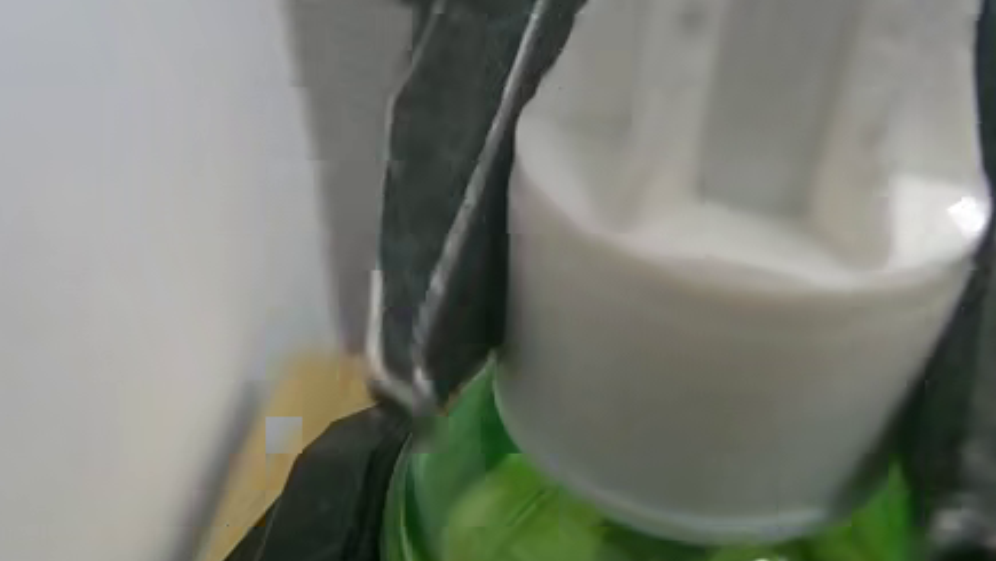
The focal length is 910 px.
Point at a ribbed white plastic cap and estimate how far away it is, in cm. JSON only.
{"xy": [754, 204], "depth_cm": 5.4}
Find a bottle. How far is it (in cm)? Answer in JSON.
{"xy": [713, 413], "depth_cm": 5.4}
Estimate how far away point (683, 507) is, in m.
0.058
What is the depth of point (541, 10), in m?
0.064
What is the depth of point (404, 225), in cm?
6.0
